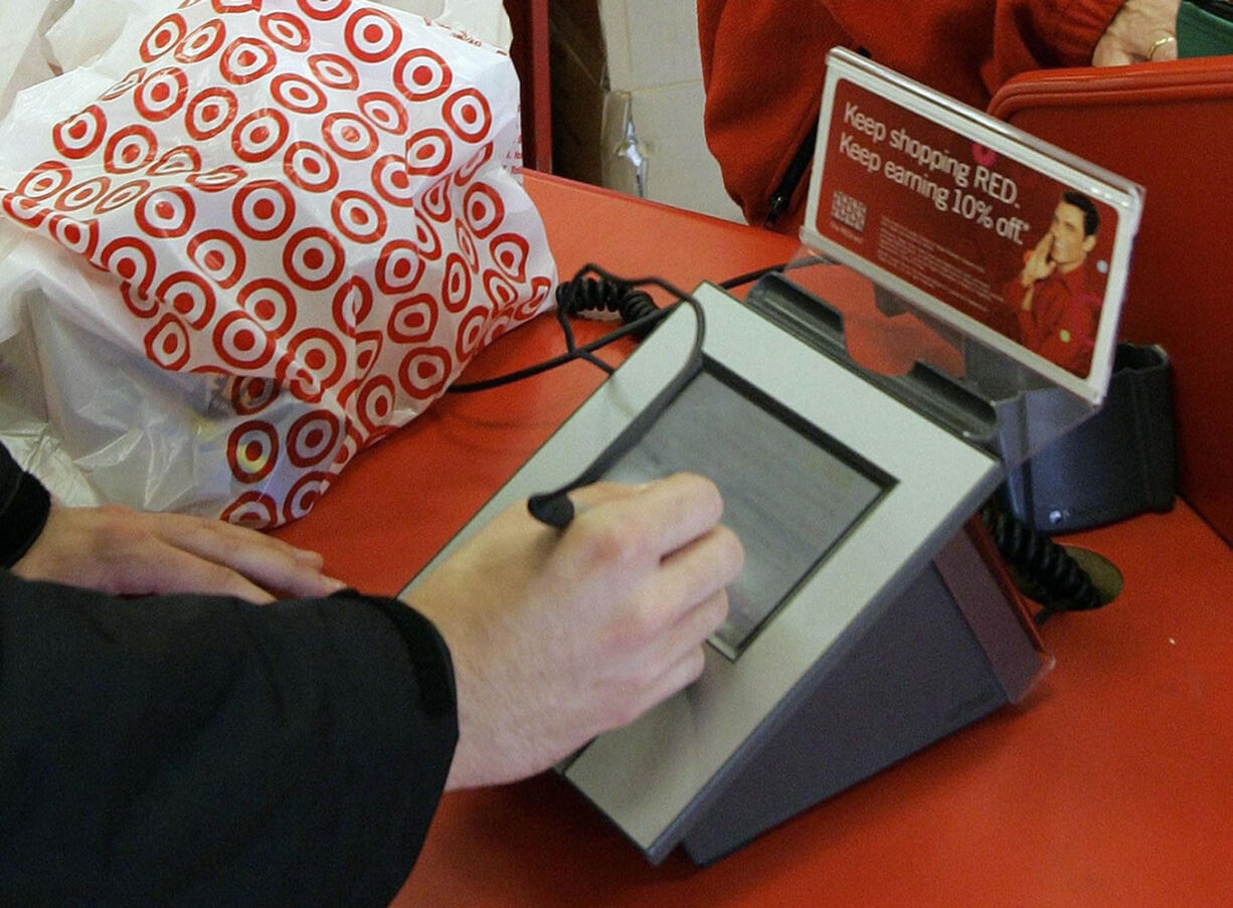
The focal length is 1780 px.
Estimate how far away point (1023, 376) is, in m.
0.743
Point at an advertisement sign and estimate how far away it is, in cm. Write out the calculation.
Location: (972, 222)
Endpoints: (822, 111), (1114, 326)
Size in the image = √((1114 − 822)² + (326 − 111)²) = 363 px
Actual size ≈ 15.3 cm
Distance from the camera = focal length × actual size ÷ size in the image = 1780 × 15.3 ÷ 363 = 75.0 cm
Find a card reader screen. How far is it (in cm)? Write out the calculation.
Location: (757, 486)
Endpoints: (691, 382), (812, 569)
Size in the image = √((812 − 691)² + (569 − 382)²) = 223 px
Actual size ≈ 9.3 cm
Distance from the camera = focal length × actual size ÷ size in the image = 1780 × 9.3 ÷ 223 = 74.2 cm
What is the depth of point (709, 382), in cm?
77.8
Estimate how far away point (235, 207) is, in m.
0.898
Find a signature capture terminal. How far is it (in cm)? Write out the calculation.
Location: (825, 526)
Endpoints: (708, 859), (966, 114)
Size in the image = √((966 − 708)² + (859 − 114)²) = 788 px
Actual size ≈ 32.8 cm
Distance from the camera = focal length × actual size ÷ size in the image = 1780 × 32.8 ÷ 788 = 74.1 cm
